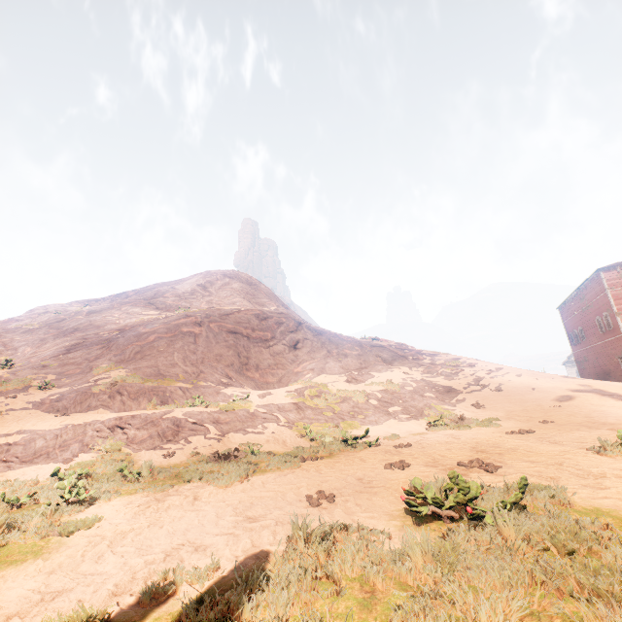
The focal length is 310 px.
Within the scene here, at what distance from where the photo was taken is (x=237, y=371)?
20.5m

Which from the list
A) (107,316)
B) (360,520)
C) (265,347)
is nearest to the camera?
(360,520)

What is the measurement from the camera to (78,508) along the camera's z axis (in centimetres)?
582

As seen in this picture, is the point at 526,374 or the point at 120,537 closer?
the point at 120,537

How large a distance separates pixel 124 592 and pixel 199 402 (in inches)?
436

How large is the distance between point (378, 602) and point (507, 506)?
6.72 feet

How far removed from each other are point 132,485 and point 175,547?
435 cm

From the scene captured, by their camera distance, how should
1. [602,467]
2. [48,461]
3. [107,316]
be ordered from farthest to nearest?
1. [107,316]
2. [48,461]
3. [602,467]

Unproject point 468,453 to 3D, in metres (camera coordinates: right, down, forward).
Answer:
(3.96, 3.57, 7.80)

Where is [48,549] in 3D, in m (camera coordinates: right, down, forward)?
(-3.45, 3.13, 4.08)

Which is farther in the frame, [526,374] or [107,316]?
[107,316]

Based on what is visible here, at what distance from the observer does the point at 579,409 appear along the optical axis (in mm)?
13500

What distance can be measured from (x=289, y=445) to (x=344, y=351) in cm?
1405

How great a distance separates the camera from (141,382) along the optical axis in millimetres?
15492

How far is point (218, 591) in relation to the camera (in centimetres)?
254

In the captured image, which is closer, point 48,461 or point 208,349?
point 48,461

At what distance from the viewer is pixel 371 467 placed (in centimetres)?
723

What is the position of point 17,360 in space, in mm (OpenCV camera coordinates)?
(-20472, 3418, 21656)

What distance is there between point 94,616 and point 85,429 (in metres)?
10.9

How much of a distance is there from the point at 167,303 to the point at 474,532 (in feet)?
118

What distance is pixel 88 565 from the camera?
3.52 metres

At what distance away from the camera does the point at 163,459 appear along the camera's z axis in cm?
984

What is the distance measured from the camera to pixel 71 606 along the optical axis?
9.06 ft
